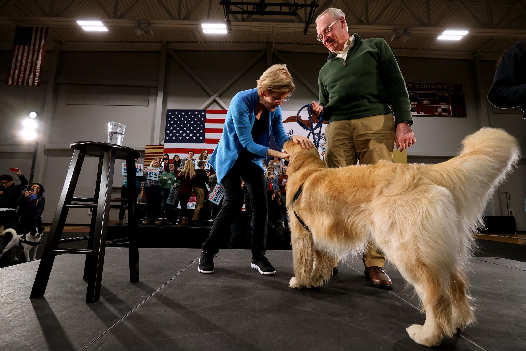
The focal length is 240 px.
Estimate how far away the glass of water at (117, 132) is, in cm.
190.8
